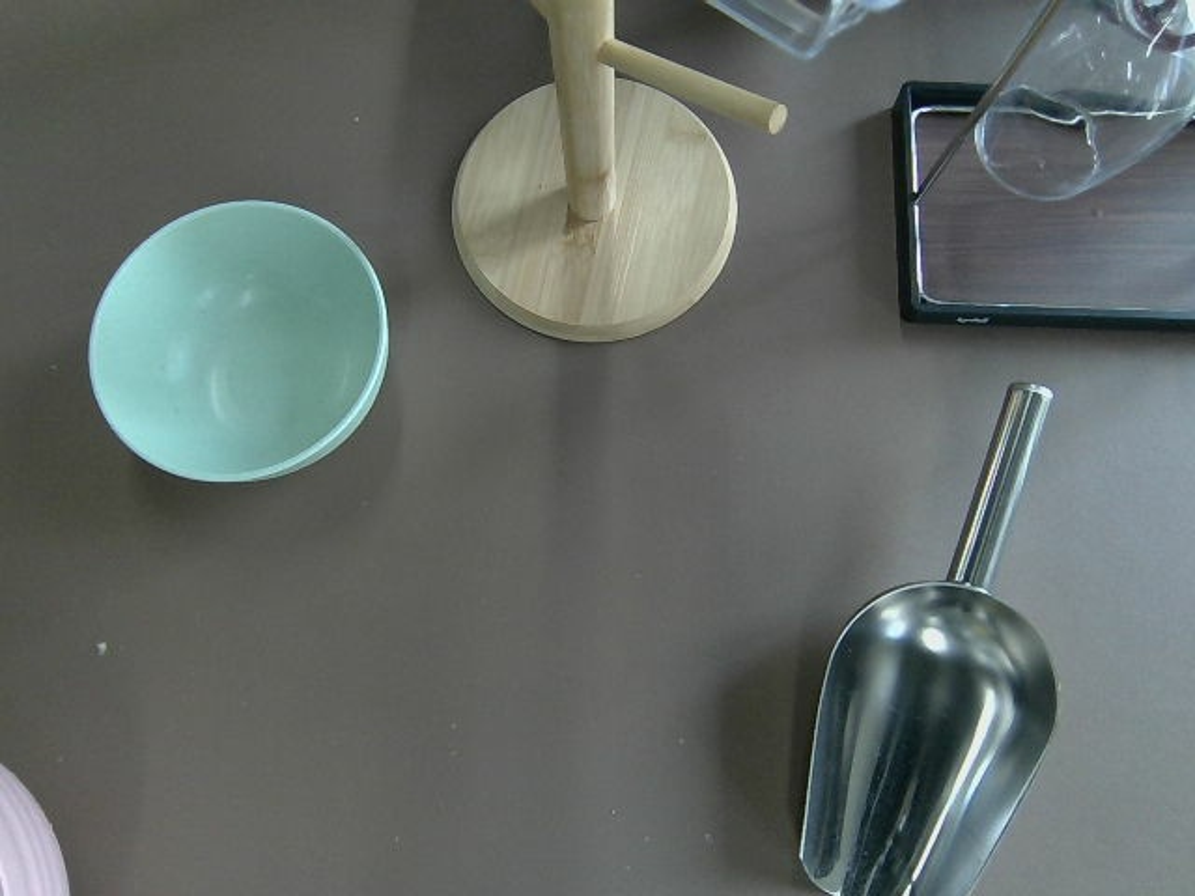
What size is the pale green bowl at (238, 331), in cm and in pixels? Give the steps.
True size ~ 13.5 cm
Edges: (90, 341), (387, 341)
Size in pixels = 387 - 90 = 297 px
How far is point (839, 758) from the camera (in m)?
0.38
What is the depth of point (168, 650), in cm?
41.2
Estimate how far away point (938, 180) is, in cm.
45.9
